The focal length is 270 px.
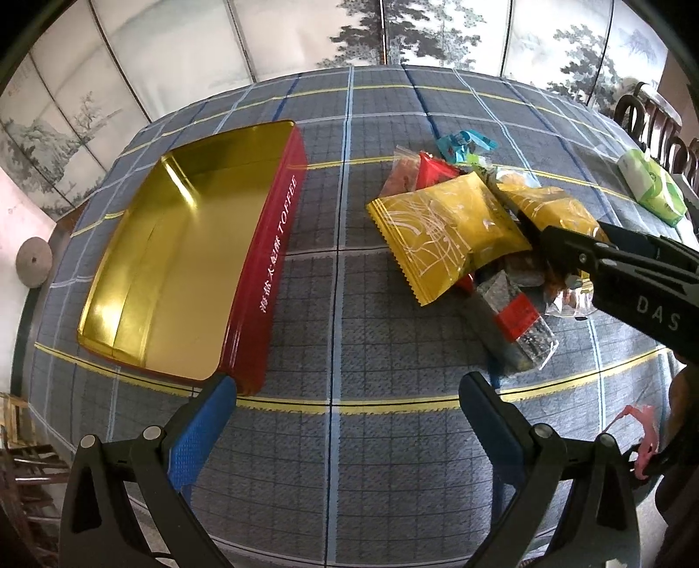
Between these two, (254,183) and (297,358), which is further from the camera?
(254,183)

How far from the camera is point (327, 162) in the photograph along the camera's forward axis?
0.24m

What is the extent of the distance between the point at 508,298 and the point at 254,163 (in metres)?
0.27

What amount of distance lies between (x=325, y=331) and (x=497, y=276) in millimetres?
112

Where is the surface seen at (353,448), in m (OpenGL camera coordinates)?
(0.003, -0.089, -0.140)

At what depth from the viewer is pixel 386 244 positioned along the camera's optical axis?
195 mm

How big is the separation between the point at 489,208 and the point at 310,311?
0.14 metres

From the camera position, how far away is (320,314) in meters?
0.18

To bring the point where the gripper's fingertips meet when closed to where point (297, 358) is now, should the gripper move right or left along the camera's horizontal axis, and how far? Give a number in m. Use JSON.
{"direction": "left", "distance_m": 0.032}

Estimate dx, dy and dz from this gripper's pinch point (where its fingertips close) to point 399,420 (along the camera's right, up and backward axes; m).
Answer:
(0.030, -0.038, -0.013)

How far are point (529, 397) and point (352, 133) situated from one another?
0.31 metres

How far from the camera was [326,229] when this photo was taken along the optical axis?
0.21 m

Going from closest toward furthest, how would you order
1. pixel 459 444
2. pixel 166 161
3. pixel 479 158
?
pixel 459 444 → pixel 479 158 → pixel 166 161

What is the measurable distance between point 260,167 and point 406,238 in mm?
192

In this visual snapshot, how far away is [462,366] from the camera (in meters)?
0.15

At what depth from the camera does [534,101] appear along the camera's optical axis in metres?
0.31

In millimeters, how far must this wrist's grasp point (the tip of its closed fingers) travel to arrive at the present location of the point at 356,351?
35

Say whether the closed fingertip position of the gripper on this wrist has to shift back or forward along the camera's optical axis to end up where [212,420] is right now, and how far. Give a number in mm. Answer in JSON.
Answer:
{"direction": "back", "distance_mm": 51}

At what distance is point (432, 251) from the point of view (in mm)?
150

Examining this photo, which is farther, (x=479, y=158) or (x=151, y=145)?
(x=151, y=145)

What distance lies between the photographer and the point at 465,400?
0.317 feet

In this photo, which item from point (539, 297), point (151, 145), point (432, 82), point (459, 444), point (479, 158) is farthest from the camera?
point (151, 145)

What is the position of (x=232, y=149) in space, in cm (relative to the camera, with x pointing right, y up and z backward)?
(-12.5, 15.9, -23.8)

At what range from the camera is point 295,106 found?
12.56 inches

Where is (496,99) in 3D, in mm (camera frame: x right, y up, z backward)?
(243, 326, -303)

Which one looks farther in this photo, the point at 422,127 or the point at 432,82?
the point at 432,82

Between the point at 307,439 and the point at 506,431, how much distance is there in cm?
11.7
